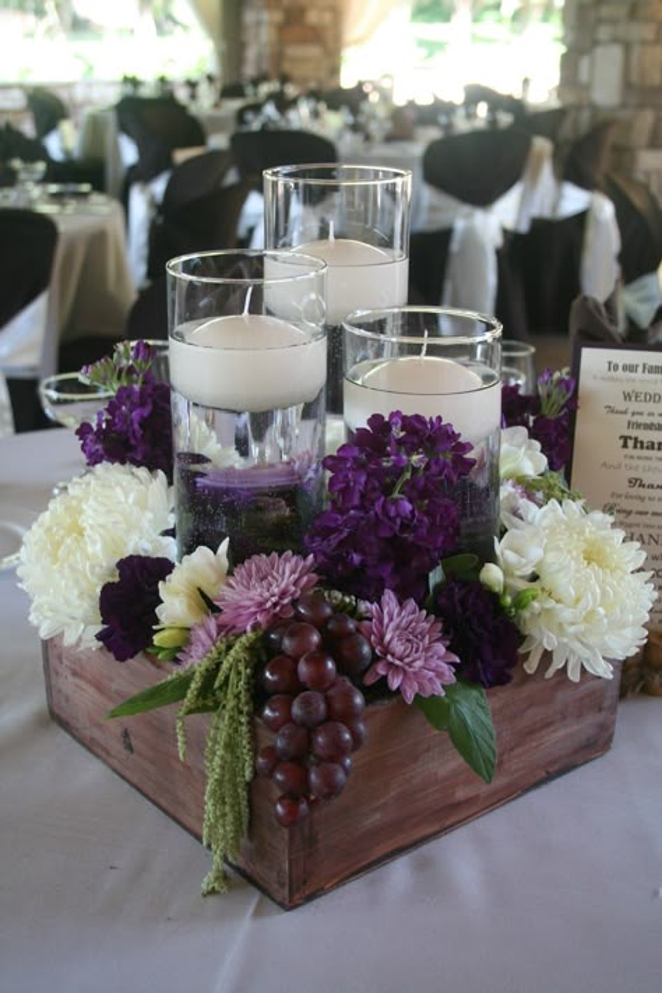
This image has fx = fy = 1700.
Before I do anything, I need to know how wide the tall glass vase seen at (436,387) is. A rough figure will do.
The tall glass vase seen at (436,387): about 98 mm.

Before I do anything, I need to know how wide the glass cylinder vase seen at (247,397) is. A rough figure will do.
The glass cylinder vase seen at (247,397): about 85 mm.

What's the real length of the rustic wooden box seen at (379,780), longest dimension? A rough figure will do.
312 mm.

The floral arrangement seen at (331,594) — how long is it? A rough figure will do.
333 mm or so.

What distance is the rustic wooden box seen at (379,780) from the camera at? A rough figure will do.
Its depth is about 912 mm.

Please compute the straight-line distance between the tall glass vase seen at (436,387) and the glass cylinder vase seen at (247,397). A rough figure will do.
Around 107 mm, point to point.

